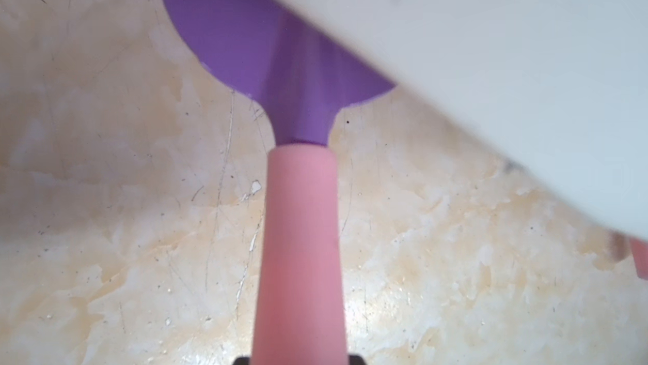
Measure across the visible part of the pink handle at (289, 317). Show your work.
Physical span ~ 2.0 cm
Edge pixels: (255, 317), (344, 317)
Apparent span = 344 - 255 = 89 px
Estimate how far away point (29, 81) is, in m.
0.184
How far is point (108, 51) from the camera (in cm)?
19.5
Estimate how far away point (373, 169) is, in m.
0.245
